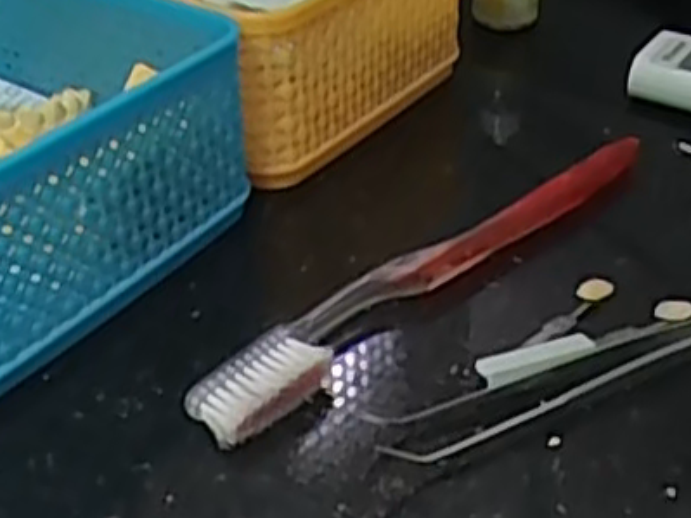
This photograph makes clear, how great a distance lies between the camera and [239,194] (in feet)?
1.162

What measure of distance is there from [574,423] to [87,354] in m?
0.131

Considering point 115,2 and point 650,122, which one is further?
point 650,122

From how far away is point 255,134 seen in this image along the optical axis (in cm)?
36.2

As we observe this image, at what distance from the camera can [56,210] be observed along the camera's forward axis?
28.8 centimetres

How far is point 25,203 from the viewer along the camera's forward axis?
0.279 m

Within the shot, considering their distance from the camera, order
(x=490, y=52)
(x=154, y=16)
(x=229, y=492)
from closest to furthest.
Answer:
(x=229, y=492), (x=154, y=16), (x=490, y=52)

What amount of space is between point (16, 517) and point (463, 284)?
136mm

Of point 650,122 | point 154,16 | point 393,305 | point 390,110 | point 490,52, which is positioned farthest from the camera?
point 490,52

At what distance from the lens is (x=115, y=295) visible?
317mm

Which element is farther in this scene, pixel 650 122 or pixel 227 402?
pixel 650 122

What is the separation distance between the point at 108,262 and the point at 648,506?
157mm

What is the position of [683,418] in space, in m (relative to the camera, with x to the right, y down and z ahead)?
(0.087, 0.041, 0.281)

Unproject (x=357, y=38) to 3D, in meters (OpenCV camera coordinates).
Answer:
(0.004, -0.075, 0.374)

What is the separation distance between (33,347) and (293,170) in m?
0.112

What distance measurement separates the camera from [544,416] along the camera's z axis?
27.9 centimetres

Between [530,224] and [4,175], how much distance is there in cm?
16.0

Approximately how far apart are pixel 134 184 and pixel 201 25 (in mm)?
62

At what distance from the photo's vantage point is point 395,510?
0.262 metres

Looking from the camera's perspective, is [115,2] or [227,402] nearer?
[227,402]

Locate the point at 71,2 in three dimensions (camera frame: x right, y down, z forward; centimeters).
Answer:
(-9.1, -8.6, 37.2)

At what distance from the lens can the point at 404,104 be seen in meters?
0.414

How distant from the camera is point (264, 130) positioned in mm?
362
